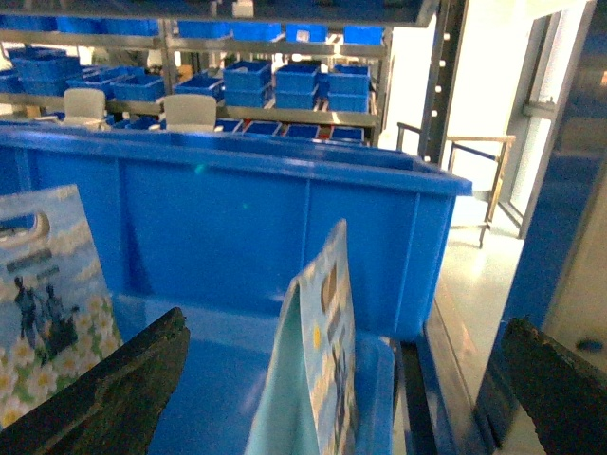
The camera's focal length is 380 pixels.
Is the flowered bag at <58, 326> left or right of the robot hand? left
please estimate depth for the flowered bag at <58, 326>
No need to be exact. 30 cm
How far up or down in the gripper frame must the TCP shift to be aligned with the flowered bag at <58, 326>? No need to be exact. down: 14 cm
